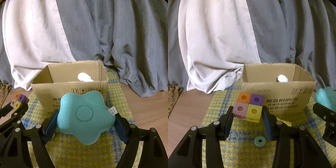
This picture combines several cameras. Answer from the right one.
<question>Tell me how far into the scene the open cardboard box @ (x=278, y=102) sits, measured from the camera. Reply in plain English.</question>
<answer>The distance from the camera to the open cardboard box @ (x=278, y=102) is 0.221 m.</answer>
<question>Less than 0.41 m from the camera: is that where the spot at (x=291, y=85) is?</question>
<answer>yes</answer>
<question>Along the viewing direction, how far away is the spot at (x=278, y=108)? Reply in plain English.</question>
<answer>The photo places the spot at (x=278, y=108) at a depth of 0.240 m.</answer>
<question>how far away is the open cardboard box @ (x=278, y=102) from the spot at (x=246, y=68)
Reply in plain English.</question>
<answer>The spot at (x=246, y=68) and the open cardboard box @ (x=278, y=102) are 0.177 m apart.</answer>
